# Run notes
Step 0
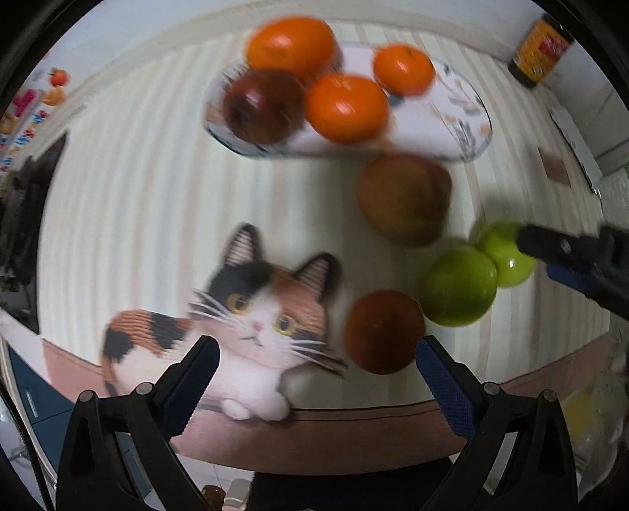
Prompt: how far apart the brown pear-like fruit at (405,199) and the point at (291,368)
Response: As the crow flies, the brown pear-like fruit at (405,199) to the point at (291,368) is 144 millimeters.

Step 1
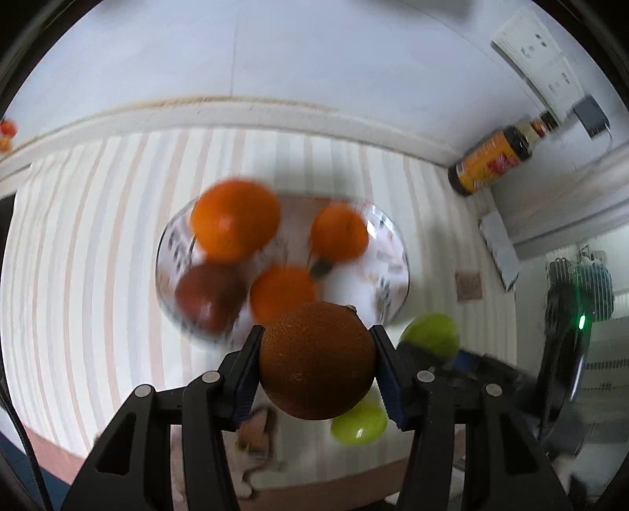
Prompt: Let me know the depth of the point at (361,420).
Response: The point at (361,420) sits 205 millimeters from the camera.

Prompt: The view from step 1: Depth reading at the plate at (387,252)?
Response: By my estimate, the plate at (387,252) is 284 millimeters from the camera.

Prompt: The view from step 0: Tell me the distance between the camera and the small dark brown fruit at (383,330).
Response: The depth of the small dark brown fruit at (383,330) is 128 millimeters.

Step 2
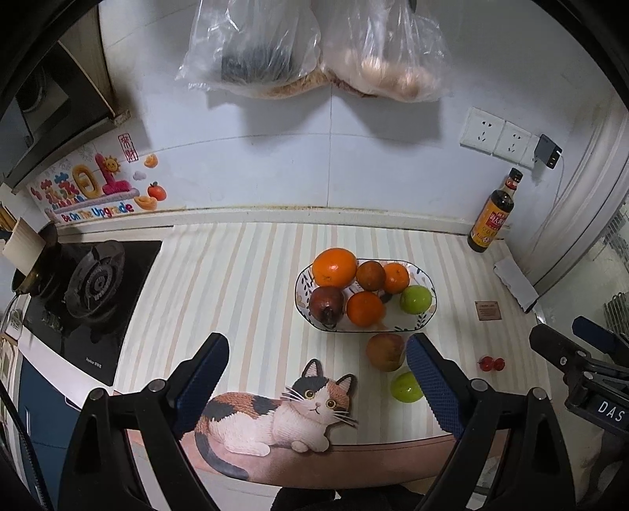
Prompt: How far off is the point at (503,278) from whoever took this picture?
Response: The scene depth at the point at (503,278) is 471 millimeters.

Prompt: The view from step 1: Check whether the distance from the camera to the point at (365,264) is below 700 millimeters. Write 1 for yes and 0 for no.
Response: 1

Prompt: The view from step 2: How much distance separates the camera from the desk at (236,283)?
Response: The desk at (236,283) sits 484 millimeters from the camera.

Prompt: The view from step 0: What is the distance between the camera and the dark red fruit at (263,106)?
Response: The camera sees the dark red fruit at (263,106) at a depth of 130 millimeters.

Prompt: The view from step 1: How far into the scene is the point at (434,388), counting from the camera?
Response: By my estimate, the point at (434,388) is 64 millimeters from the camera.

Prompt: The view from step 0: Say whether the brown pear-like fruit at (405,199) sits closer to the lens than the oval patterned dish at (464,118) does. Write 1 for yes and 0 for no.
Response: 1

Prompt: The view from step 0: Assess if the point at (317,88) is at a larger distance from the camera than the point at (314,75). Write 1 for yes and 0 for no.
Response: 0

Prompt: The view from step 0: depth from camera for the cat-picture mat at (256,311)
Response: By my estimate, the cat-picture mat at (256,311) is 180 millimeters from the camera.

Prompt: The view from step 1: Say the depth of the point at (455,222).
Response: Seen from the camera, the point at (455,222) lies at a depth of 360 millimeters.

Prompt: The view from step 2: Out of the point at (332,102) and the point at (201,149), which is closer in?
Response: Of the point at (332,102) and the point at (201,149), nearest the camera position is the point at (332,102).

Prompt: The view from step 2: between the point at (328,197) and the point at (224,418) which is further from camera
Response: Of the pair the point at (328,197) and the point at (224,418), the one farther out is the point at (328,197).

